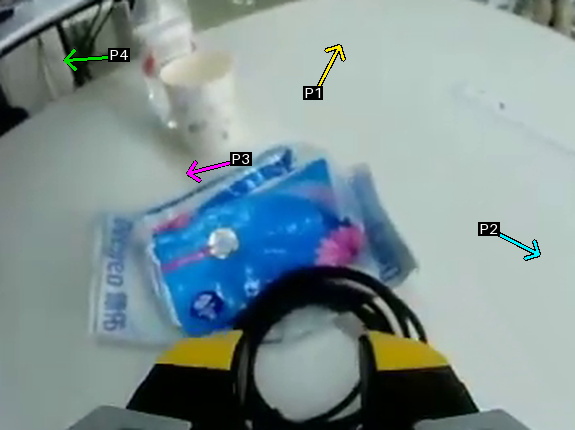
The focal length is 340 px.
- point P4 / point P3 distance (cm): 156.4
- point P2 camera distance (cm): 21.5
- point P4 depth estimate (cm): 128.6
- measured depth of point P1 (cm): 47.1
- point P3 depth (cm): 29.7
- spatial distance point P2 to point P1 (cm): 40.6
